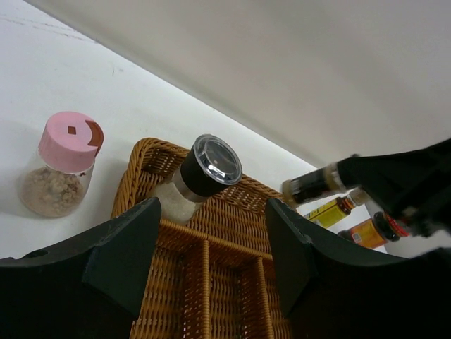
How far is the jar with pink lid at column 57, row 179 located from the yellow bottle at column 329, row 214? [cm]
The 3D distance between the jar with pink lid at column 57, row 179 and the yellow bottle at column 329, row 214 comes to 43.5 centimeters.
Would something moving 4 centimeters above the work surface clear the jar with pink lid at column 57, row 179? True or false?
false
